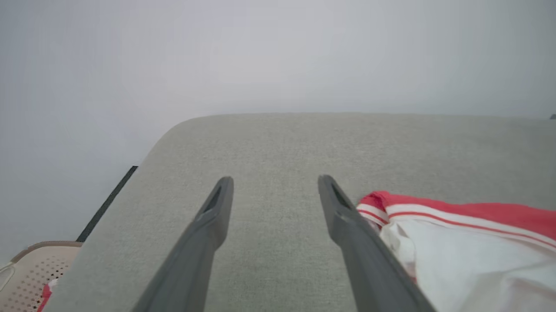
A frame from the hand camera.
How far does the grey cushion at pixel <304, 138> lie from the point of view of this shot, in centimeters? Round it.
~37 centimeters
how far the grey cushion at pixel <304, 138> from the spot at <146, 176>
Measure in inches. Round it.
~11 inches
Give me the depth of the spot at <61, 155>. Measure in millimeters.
~602 millimeters
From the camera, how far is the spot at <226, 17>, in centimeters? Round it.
~47 centimeters
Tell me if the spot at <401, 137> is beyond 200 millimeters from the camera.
yes
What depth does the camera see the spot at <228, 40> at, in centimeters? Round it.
~50 centimeters
